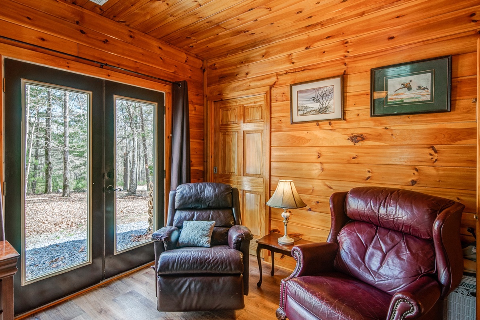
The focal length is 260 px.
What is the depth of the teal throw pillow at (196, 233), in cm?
251.4
